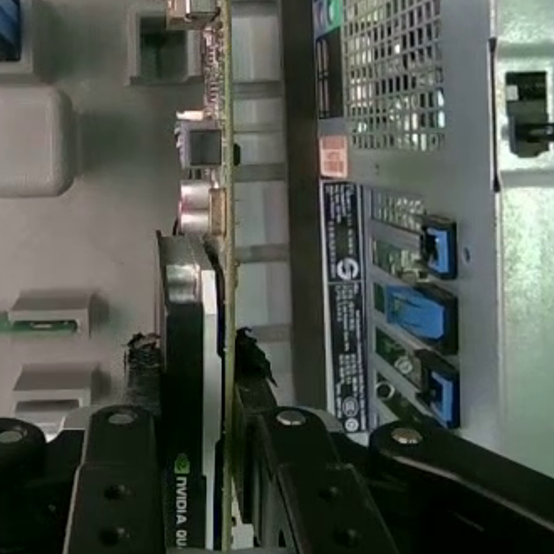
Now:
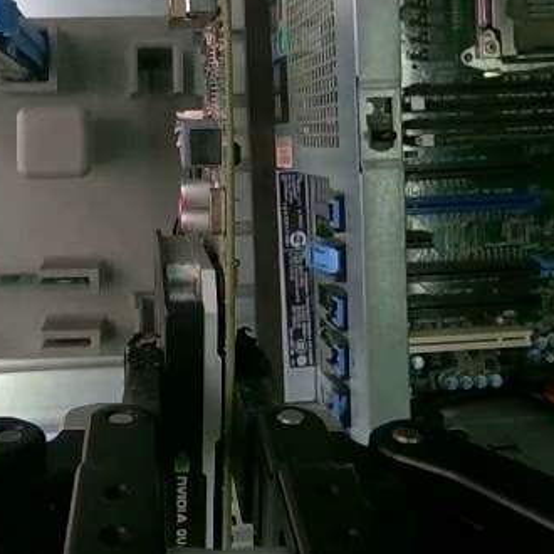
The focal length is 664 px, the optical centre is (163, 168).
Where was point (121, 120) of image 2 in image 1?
[118, 114]
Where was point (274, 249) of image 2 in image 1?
[316, 282]
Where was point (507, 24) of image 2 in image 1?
out of view
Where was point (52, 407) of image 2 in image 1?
hidden
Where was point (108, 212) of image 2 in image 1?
[101, 233]
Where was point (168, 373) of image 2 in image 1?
on the gripper
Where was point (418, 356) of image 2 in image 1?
hidden
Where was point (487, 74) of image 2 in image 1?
out of view
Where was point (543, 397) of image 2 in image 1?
out of view
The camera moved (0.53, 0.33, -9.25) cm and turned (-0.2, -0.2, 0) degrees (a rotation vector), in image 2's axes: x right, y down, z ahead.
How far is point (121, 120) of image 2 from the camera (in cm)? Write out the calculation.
Match in image 1: (118, 114)
Lens distortion: small
Corrected for the turn = (118, 114) rotated by (0.2, 0.2, 0) degrees = (120, 112)
Parallax in y = 112 - 120 = -8 px, too small to triangulate
Estimated depth ≈ 40.7 cm
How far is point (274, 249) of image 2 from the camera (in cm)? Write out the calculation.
Match in image 1: (316, 282)
Lens distortion: small
Corrected for the turn = (316, 282) rotated by (0.2, 0.2, 0) degrees = (318, 280)
Parallax in x = 318 - 274 = 44 px
Pixels from centre = 318 - 163 = 155 px
Depth = (focal length * move right - pixels from centre * move ahead) / parallax = (664 * 0.53 - 155 * (-9.25)) / 44 = (351.92 - (-1433.75)) / 44 = 1785.67 / 44 = 40.6 cm
